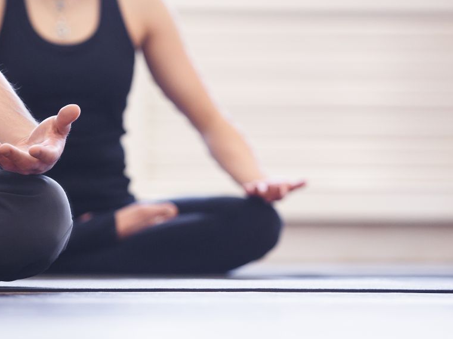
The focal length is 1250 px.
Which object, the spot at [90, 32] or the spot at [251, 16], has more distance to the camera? The spot at [251, 16]
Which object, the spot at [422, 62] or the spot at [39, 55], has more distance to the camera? The spot at [422, 62]
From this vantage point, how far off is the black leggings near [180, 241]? 2.40m
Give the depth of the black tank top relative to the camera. 2.43m
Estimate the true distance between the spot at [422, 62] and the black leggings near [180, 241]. 1.24m
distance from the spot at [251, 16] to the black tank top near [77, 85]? 1.00m
